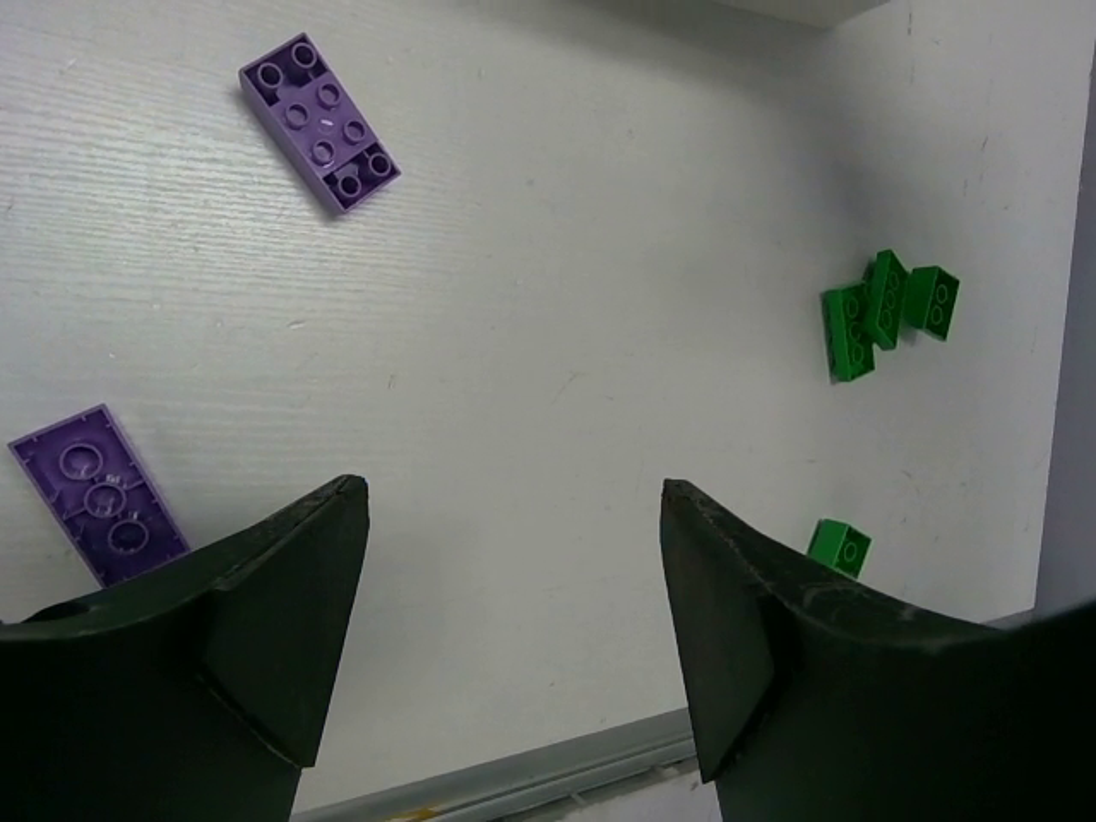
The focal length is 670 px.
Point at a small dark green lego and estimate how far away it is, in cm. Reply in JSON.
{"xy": [839, 547], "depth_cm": 45.7}
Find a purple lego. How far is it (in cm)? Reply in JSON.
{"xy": [77, 461], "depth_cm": 23.9}
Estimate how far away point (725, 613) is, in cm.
9.8
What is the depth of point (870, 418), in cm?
49.1
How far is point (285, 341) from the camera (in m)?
0.288
